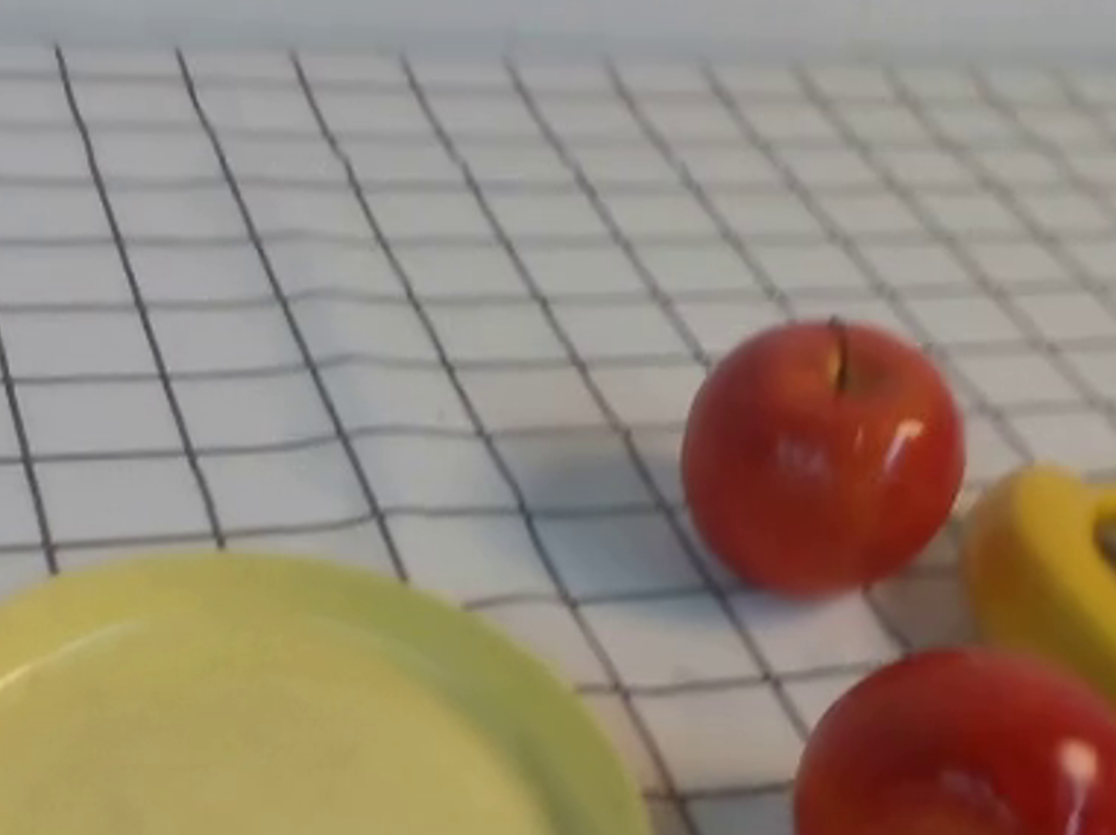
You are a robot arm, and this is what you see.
Measure the width of the apple at pixel 827,446 from the image.
=> ~0.074 m
How far back from the lens is the apple at pixel 827,446?
=> ~0.465 m
